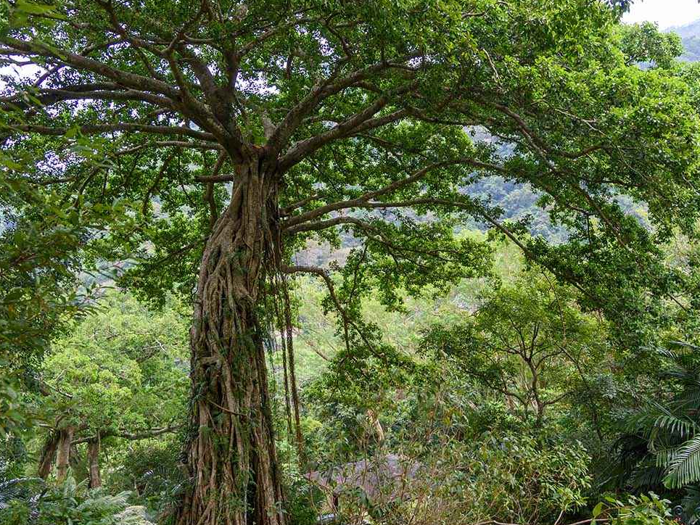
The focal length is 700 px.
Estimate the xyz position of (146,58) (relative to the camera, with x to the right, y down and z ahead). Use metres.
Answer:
(-2.51, -2.55, 8.97)

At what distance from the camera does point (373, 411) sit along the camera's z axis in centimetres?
448

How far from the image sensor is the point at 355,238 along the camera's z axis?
11.9 m

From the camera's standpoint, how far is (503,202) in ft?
115

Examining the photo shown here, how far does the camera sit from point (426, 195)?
10.4 meters

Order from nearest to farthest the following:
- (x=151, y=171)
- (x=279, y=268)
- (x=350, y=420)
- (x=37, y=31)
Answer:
(x=350, y=420) < (x=37, y=31) < (x=279, y=268) < (x=151, y=171)

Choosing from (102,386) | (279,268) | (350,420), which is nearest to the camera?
(350,420)

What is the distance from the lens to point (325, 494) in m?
4.51

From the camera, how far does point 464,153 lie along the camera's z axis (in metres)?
9.33

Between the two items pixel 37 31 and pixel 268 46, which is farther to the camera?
pixel 268 46

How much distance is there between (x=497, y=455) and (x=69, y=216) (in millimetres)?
3703

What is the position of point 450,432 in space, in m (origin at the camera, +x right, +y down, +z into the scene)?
(0.75, 1.26, 5.15)

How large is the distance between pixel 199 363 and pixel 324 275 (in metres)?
3.09

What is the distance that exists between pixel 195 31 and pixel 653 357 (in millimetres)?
7098

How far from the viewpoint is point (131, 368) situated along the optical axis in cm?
1695

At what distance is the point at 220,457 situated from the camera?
798 centimetres

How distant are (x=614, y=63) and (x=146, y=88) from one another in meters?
5.21

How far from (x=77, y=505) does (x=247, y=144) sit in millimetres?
5553

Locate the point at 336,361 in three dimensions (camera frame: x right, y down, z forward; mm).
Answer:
(-193, 1626, 11535)

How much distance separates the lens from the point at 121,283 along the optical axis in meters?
2.28

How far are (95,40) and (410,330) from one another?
16.9 m

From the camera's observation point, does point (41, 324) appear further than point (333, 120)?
No

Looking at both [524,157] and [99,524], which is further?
[524,157]
